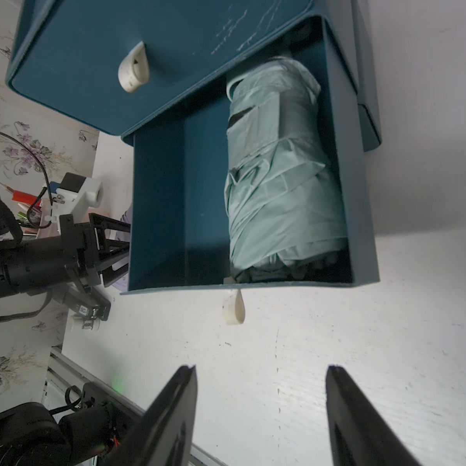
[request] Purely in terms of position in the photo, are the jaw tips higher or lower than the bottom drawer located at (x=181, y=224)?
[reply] Lower
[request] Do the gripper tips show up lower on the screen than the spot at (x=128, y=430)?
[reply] No
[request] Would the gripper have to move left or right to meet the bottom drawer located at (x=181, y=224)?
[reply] Left
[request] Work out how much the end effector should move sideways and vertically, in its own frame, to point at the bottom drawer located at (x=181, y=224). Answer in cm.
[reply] 7 cm left, then 2 cm down
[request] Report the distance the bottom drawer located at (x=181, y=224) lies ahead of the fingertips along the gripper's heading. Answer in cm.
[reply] 17 cm
